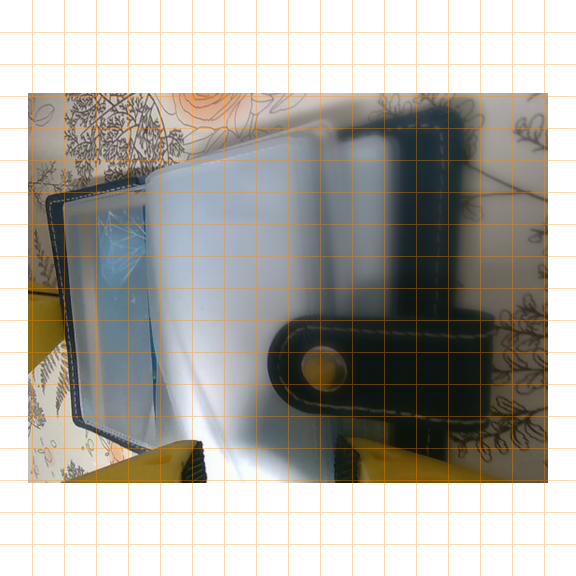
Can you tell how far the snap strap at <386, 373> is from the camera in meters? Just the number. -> 0.073
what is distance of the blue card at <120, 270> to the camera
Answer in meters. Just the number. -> 0.131
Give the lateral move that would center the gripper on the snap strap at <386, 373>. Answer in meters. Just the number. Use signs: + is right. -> +0.023
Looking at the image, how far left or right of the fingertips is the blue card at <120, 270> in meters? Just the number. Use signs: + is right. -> -0.054
